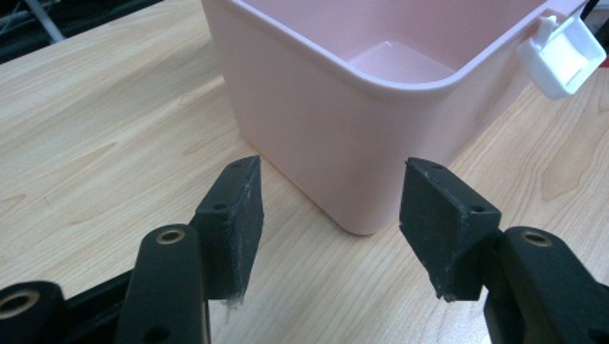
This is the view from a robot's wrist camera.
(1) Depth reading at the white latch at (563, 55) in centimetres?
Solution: I'd say 14.3 centimeters.
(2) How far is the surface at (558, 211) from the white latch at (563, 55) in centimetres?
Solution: That's roughly 12.5 centimeters.
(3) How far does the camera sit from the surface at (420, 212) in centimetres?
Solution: Roughly 9.4 centimeters.
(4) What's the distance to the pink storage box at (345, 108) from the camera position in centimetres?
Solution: Roughly 11.1 centimeters from the viewpoint.
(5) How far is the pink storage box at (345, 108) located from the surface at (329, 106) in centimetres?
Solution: It's about 1.3 centimeters.
